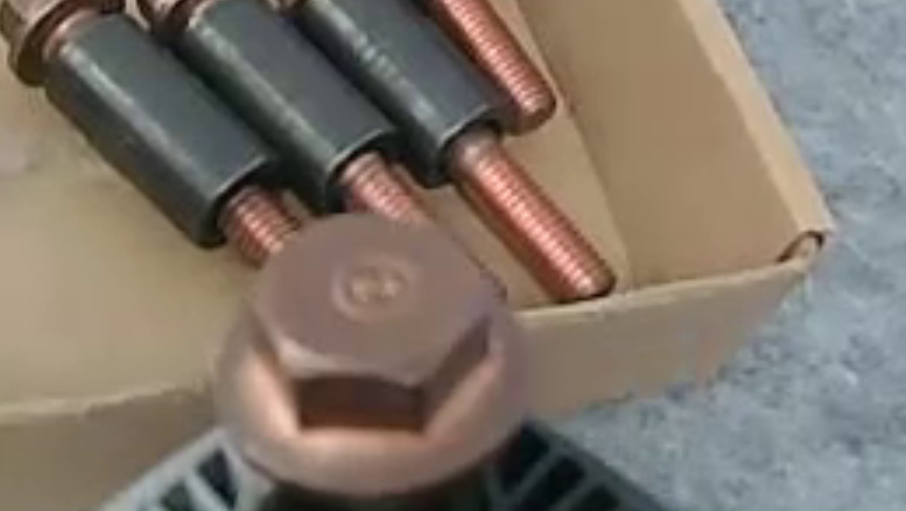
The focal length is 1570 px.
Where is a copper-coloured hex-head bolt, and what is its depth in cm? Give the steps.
Location: (369, 365)
Edges: (222, 358), (519, 358)
Size in pixels = 519 - 222 = 297 px
Real size ~ 2.2 cm
Distance from the camera = focal length * real size / size in pixels = 1570 * 2.2 / 297 = 11.6 cm
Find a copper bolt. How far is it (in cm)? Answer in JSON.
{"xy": [494, 180], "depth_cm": 27.0}
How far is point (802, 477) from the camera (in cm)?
27.1
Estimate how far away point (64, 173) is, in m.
0.269
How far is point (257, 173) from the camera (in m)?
0.259
